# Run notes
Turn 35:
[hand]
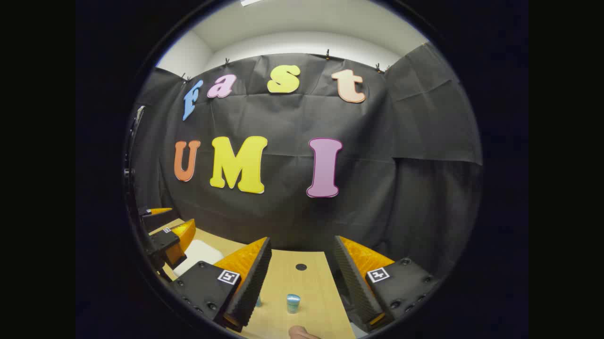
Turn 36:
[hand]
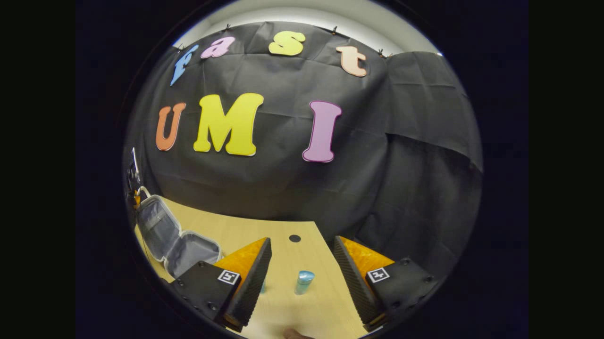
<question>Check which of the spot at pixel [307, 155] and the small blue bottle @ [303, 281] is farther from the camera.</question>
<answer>spot at pixel [307, 155]</answer>
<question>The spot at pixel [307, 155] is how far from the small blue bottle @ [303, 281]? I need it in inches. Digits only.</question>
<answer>22.0</answer>
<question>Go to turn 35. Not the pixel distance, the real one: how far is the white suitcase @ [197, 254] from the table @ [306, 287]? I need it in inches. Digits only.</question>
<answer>22.5</answer>
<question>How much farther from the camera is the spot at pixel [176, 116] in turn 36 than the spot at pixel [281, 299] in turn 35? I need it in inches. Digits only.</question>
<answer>3.6</answer>
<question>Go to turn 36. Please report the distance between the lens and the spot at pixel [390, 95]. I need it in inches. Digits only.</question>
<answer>26.9</answer>
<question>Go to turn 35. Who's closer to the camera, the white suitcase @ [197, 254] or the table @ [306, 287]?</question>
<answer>table</answer>
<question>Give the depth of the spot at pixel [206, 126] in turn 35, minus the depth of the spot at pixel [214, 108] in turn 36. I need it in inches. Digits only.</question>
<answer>6.9</answer>
